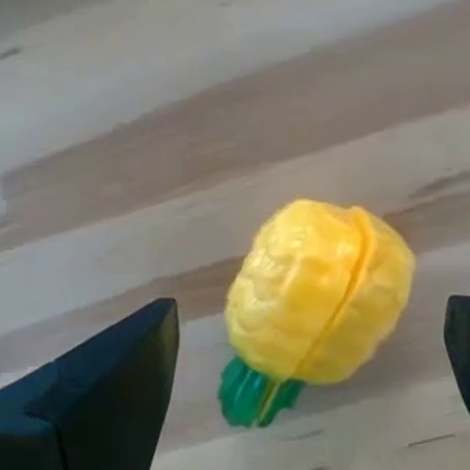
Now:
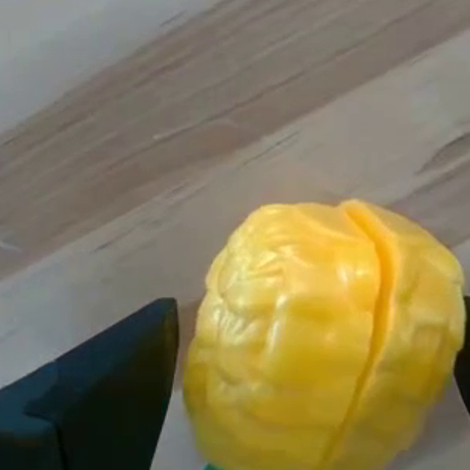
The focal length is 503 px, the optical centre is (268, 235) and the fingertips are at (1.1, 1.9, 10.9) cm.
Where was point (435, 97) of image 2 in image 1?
[431, 148]
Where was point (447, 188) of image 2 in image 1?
[428, 211]
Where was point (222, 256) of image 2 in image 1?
[268, 224]
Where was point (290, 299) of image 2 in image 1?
[304, 256]
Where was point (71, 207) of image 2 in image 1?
[173, 176]
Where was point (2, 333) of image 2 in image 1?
[104, 254]
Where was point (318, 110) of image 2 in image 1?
[348, 142]
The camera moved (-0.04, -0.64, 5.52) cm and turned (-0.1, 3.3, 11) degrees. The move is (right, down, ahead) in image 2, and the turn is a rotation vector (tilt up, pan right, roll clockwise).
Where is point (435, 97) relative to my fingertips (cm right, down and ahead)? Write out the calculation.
Match in image 1: (431, 148)
Lens distortion: small
With the camera's turn undone = (431, 148) rotated by (0.1, -3.3, -11) degrees = (381, 122)
Disparity in x = 381 − 435 = -54 px
Pixels from centre = 381 − 268 = 113 px
Depth = (focal length × move right − pixels from centre × move ahead) ÷ disparity = (503 × (-0.04) − 113 × 5.52) ÷ (-54) = (-20.12 − 623.76) ÷ (-54) = -643.88 ÷ (-54) = 11.9 cm
Right of the camera = (x − centre x) × depth ÷ focal length = (435 − 268) × 11.9 ÷ 503 = 4.0 cm
Down from the camera = (y − centre y) × depth ÷ focal length = (97 − 235) × 11.9 ÷ 503 = -3.3 cm
Offset = (right, down, depth) − fingertips = (4.0, -3.3, 11.9) − (1.1, 1.9, 10.9) = (2.9, -5.2, 1.0) cm
Between the fingers? no
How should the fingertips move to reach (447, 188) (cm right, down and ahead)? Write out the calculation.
Match in image 1: (428, 211)
Lens distortion: small
With the camera's turn undone = (428, 211) rotated by (0.1, -3.3, -11) degrees = (389, 184)
Disparity in x = 389 − 447 = -58 px
Pixels from centre = 389 − 268 = 121 px
Depth = (focal length × move right − pixels from centre × move ahead) ÷ disparity = (503 × (-0.04) − 121 × 5.52) ÷ (-58) = (-20.12 − 667.92) ÷ (-58) = -688.04 ÷ (-58) = 11.9 cm
Right of the camera = (x − centre x) × depth ÷ focal length = (447 − 268) × 11.9 ÷ 503 = 4.2 cm
Down from the camera = (y − centre y) × depth ÷ focal length = (188 − 235) × 11.9 ÷ 503 = -1.1 cm
Offset = (right, down, depth) − fingertips = (4.2, -1.1, 11.9) − (1.1, 1.9, 10.9) = (3.1, -3.0, 1.0) cm
Between the fingers? no
